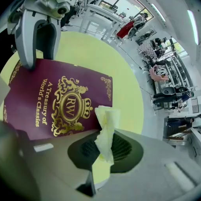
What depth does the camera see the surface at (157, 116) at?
6.3 ft
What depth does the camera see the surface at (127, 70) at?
0.8 ft
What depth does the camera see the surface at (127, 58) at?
5.1 ft
